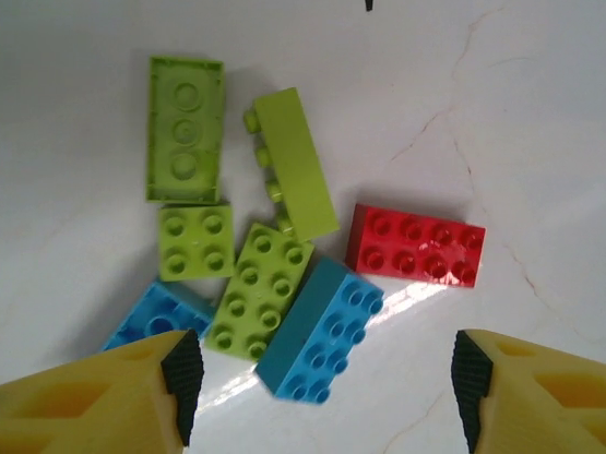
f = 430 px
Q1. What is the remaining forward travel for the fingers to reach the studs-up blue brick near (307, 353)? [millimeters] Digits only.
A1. 70

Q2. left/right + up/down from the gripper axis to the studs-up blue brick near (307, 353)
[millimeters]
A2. 7 left, then 74 down

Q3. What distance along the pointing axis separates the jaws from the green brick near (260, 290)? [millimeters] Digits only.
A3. 92

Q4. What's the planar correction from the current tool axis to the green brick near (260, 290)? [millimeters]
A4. 29 left, then 57 down

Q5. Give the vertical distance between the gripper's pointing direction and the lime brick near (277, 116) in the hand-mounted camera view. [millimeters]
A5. 23 up

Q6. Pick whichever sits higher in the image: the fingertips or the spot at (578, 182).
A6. the spot at (578, 182)

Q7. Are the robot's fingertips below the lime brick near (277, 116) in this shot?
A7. yes

